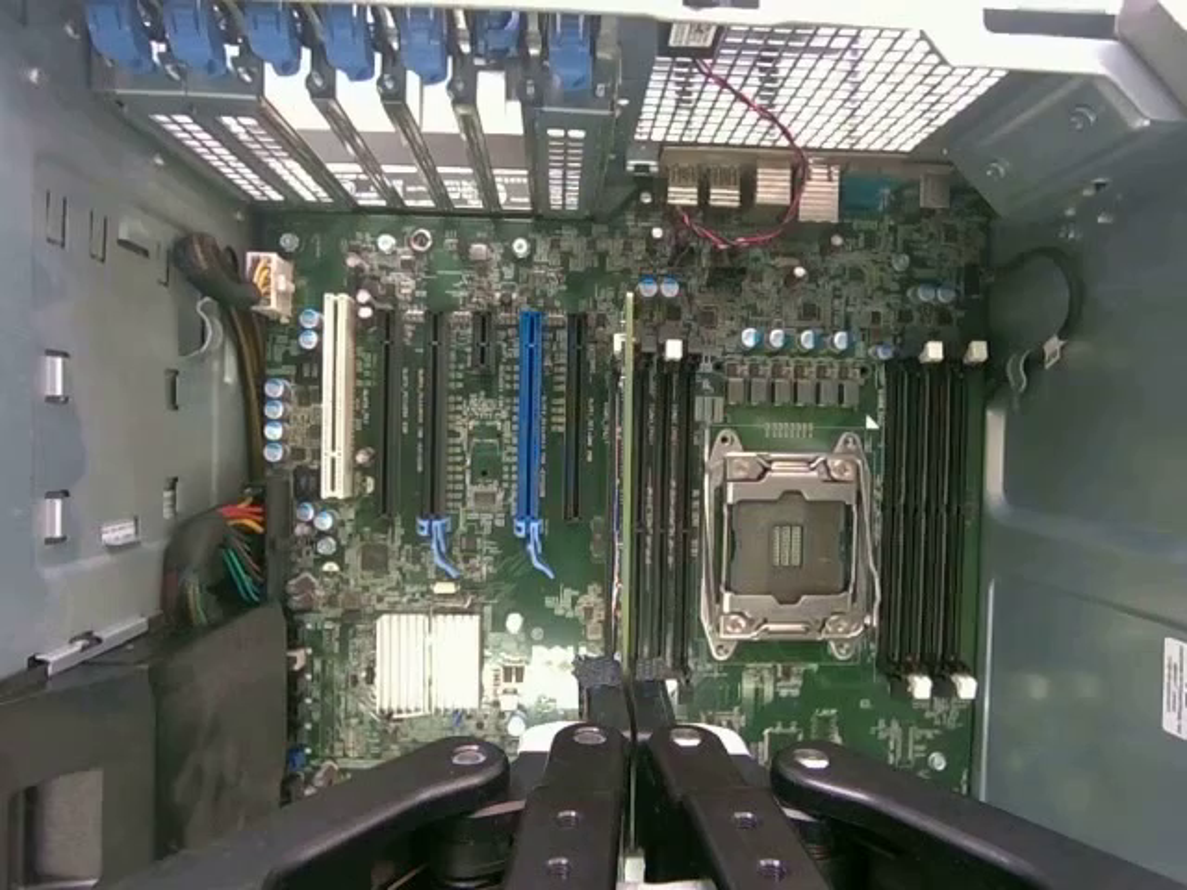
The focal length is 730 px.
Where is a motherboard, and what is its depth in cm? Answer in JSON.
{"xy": [579, 445], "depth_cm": 32.2}
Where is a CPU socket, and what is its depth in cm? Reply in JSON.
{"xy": [789, 557], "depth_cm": 32.6}
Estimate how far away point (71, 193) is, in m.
0.20
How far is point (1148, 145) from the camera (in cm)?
21.0
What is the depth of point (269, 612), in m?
0.28
